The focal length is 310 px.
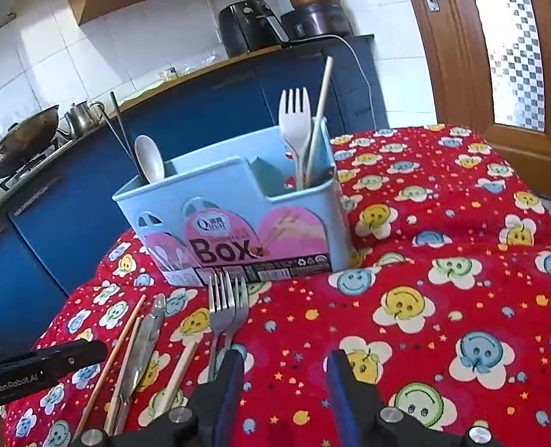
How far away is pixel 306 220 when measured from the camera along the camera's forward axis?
0.709 feet

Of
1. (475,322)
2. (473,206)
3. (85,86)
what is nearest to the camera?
(475,322)

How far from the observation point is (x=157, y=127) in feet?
2.56

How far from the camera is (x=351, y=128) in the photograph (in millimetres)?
1350

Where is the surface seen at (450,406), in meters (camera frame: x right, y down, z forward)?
(0.088, 0.087, 0.111)

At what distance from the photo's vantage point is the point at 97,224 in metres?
0.72

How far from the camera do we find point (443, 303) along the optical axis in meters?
0.17

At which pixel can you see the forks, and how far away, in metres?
(228,306), 0.234 metres

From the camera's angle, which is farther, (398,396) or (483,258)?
(483,258)

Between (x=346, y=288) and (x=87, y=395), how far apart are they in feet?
0.80

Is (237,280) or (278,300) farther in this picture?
(237,280)

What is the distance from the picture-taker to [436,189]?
0.28m

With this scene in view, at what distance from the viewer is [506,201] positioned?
23.2 centimetres

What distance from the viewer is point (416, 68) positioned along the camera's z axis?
1244mm

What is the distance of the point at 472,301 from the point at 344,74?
1.32 metres

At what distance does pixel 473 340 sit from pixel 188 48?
5.097ft

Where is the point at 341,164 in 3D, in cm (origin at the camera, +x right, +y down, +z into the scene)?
(8.7, -8.2, 40.2)

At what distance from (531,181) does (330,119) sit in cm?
99.5
